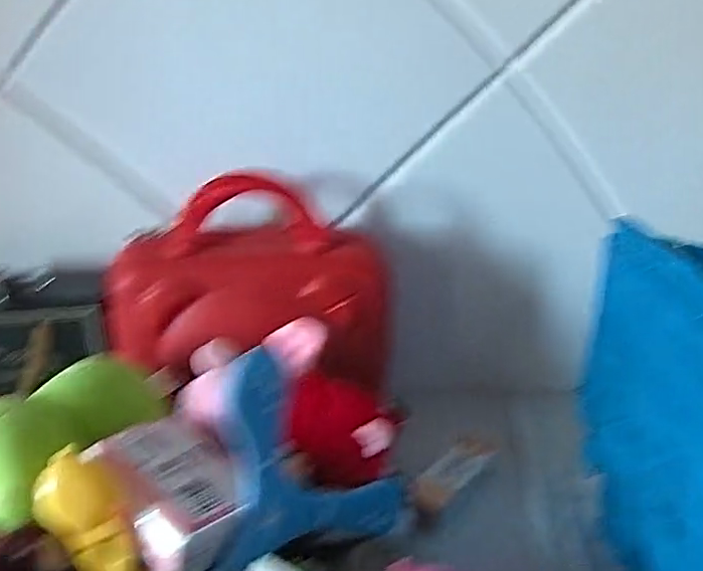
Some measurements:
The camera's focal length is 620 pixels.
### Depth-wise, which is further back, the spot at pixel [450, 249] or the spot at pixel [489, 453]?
spot at pixel [450, 249]

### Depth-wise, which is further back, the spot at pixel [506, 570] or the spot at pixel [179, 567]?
spot at pixel [506, 570]

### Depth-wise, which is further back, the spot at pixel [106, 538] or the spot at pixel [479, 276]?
spot at pixel [479, 276]

